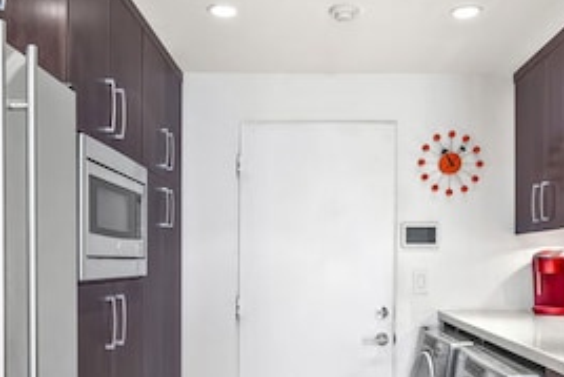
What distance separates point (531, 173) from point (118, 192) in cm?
198

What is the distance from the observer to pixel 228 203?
362cm

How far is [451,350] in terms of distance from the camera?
260 cm

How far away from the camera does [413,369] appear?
3.28m

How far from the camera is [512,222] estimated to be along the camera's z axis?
11.7 feet

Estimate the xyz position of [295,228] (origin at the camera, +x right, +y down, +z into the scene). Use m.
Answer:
(0.07, 0.22, 3.59)

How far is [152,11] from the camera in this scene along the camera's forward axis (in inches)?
112

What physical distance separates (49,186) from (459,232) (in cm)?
248

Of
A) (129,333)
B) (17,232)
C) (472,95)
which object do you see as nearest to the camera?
(17,232)

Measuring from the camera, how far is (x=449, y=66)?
11.6 ft

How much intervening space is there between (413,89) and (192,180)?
4.08 feet

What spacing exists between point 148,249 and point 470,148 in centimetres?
178

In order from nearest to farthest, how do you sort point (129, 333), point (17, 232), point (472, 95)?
point (17, 232), point (129, 333), point (472, 95)

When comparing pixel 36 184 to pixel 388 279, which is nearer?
pixel 36 184

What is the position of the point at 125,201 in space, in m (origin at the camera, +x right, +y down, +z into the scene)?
(-0.55, 0.05, 2.47)

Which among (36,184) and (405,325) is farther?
(405,325)

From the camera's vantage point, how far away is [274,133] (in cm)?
364

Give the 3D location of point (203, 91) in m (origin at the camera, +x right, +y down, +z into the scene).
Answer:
(-0.41, -0.49, 3.70)

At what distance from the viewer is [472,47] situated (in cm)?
324

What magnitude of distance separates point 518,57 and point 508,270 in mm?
1064

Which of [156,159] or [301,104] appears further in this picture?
[301,104]

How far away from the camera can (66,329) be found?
1.67 m

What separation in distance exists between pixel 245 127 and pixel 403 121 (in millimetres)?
822
